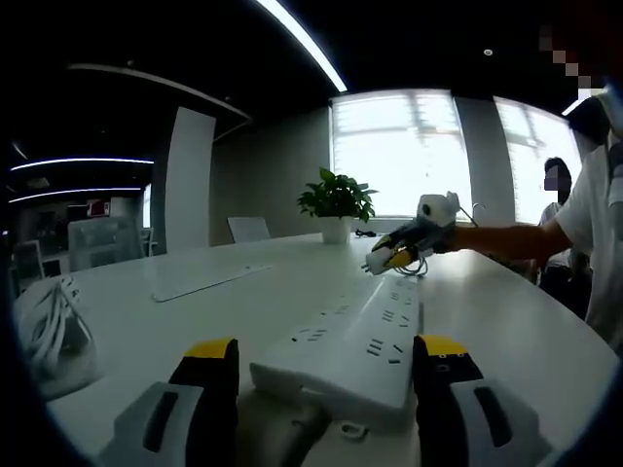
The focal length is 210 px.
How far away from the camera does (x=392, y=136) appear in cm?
219.9

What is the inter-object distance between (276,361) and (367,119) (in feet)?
9.381

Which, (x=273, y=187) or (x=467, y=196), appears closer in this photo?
(x=467, y=196)

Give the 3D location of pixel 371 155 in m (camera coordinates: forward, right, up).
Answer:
(2.348, 0.634, 1.120)

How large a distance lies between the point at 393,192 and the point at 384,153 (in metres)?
0.512

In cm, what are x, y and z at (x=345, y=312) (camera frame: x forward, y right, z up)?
(15.6, 1.9, -5.4)

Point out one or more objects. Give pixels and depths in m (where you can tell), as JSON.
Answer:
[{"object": "long white power strip", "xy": [351, 340], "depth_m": 0.115}, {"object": "potted plant", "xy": [336, 204], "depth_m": 0.944}, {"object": "white table", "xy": [506, 320]}, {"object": "flat white panel", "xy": [210, 277], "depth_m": 0.364}, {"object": "white charger", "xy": [379, 264], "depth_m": 0.362}]

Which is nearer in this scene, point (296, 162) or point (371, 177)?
point (371, 177)

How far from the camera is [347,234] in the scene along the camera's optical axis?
985 mm

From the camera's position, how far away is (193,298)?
0.248 metres

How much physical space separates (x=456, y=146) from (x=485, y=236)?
2.330 m

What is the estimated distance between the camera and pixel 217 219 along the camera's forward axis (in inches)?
136.18

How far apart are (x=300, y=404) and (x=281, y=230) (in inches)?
115.04

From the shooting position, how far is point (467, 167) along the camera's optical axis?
183.2 centimetres

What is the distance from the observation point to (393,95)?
2.083 meters

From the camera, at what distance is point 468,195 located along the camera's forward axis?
6.262 ft

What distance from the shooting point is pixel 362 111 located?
229.8 centimetres

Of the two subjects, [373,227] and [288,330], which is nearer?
[288,330]
